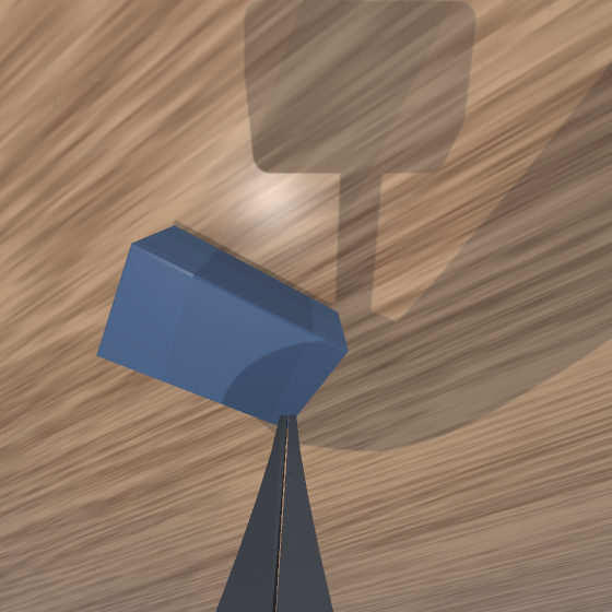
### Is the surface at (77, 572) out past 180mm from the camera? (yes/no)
yes

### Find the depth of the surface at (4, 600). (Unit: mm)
335mm

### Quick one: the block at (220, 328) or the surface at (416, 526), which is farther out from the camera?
the surface at (416, 526)

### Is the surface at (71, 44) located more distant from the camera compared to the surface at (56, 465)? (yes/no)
no

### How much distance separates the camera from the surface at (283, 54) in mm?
112mm

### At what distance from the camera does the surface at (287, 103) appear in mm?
119mm

